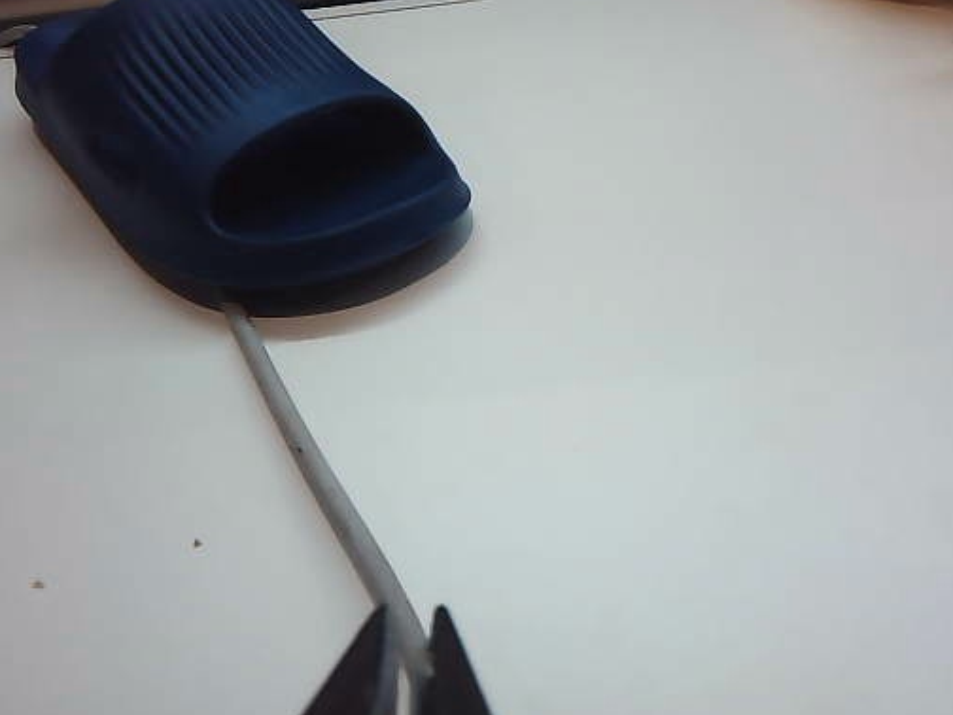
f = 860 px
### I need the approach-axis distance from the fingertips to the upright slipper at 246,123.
229 mm

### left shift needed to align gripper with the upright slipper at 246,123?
Yes

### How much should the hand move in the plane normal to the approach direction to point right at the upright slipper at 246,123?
84 mm left; 31 mm down

